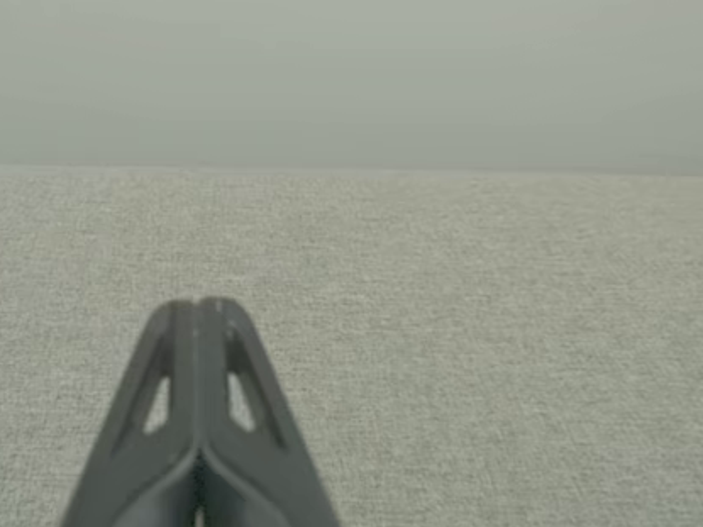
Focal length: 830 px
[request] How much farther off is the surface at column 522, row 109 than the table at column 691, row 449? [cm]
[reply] 39.6 centimetres
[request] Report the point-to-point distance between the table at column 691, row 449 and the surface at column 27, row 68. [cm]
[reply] 54.7 centimetres
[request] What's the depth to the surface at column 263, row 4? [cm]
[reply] 63.1 centimetres
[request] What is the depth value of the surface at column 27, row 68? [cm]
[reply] 63.9 centimetres
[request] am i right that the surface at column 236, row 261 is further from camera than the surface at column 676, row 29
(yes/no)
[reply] No
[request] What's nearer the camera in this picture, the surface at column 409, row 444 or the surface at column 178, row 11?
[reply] The surface at column 409, row 444
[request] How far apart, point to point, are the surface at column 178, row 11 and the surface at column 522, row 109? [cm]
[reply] 28.6 centimetres
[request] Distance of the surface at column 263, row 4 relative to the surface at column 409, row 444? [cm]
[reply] 43.5 centimetres
